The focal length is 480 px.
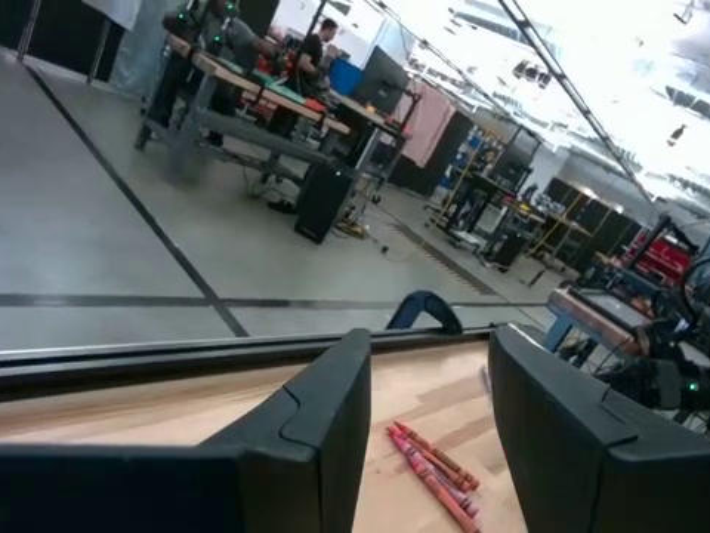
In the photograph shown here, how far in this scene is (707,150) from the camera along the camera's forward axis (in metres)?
4.608

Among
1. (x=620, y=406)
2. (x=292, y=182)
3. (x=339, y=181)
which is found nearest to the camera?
(x=620, y=406)

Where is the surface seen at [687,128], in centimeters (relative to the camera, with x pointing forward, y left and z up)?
(463.7, -340.4, 142.1)

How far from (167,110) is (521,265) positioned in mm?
4167

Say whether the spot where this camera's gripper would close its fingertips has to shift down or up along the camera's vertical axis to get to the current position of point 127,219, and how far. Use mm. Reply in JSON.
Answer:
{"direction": "up", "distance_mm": 268}

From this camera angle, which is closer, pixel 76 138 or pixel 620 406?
pixel 620 406

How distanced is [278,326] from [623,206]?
14.687 ft

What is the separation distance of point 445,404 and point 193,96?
348.4cm

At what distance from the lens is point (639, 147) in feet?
16.143

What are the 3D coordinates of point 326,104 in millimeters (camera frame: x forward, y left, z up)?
(4128, 239, 1381)

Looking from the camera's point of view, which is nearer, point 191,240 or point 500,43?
point 191,240

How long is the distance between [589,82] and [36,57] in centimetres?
534.3

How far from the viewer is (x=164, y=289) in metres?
2.209

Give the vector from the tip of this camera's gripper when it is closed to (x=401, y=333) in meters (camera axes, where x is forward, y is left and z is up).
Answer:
(0.511, -0.043, -0.067)

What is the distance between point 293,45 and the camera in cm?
400.2

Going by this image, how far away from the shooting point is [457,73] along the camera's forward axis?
530.1 cm

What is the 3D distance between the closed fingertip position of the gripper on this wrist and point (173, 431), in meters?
0.268

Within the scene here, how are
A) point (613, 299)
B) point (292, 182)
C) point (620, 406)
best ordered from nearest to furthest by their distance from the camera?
1. point (620, 406)
2. point (613, 299)
3. point (292, 182)

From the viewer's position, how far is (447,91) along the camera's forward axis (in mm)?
5422

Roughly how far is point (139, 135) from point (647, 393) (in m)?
3.975

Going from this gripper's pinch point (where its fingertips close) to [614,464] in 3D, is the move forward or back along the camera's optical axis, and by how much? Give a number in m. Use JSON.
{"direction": "back", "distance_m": 0.053}

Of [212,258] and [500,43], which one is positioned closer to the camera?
[212,258]

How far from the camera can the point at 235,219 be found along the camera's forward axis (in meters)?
3.449

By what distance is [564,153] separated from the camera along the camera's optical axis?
5269 mm

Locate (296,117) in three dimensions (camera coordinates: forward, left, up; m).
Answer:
(3.952, 0.468, 1.208)

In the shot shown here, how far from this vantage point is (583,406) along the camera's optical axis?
0.066 m

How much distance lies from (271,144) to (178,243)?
4.160 ft
